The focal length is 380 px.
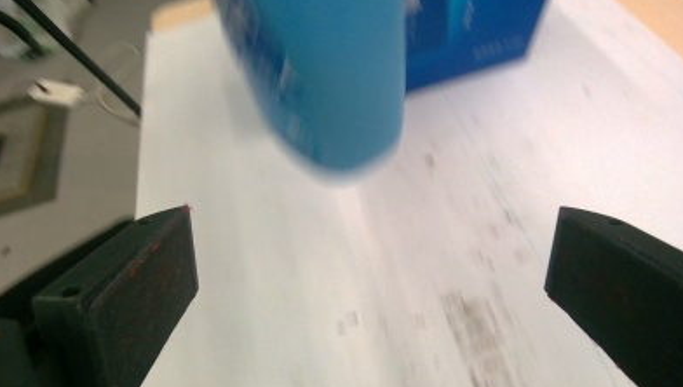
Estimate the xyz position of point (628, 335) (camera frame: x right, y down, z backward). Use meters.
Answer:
(0.055, 0.027, -0.073)

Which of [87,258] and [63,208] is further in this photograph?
[63,208]

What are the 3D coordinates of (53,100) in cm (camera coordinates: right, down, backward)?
(-118.6, -38.3, -152.7)

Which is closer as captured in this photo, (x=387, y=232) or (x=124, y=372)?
(x=124, y=372)

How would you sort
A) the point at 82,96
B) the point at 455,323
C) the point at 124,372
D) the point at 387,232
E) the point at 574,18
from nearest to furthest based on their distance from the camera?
1. the point at 124,372
2. the point at 455,323
3. the point at 387,232
4. the point at 574,18
5. the point at 82,96

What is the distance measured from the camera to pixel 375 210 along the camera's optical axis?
0.983ft

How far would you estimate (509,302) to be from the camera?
0.822 feet

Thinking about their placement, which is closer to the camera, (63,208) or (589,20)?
(589,20)

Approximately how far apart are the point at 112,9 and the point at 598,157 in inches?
88.47

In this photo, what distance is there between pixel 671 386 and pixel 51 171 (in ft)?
5.461

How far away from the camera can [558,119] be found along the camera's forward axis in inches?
12.70

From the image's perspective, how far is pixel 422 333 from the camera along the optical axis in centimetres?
24.8

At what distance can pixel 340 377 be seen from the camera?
0.788ft

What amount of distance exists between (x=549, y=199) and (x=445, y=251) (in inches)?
3.54

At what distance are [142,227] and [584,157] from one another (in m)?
0.323

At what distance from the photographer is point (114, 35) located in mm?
1735

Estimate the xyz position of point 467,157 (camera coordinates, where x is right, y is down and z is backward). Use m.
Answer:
(0.104, -0.029, -0.314)

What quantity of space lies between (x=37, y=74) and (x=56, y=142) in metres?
0.505

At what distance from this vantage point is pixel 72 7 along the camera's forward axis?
1.789 metres

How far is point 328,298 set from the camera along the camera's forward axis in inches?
10.54

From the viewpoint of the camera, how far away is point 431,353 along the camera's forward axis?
24.1 cm

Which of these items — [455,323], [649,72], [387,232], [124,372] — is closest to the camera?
[124,372]

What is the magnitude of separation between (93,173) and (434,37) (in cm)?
135.8
